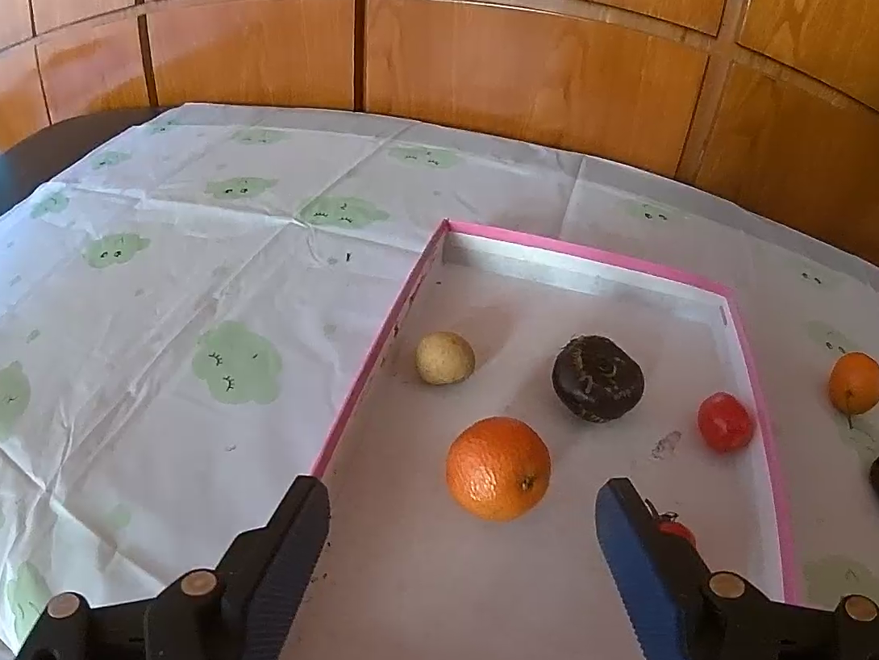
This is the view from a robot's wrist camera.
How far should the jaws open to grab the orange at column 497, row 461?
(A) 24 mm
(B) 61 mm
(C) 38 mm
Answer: C
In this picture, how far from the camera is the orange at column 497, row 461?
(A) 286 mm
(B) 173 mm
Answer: B
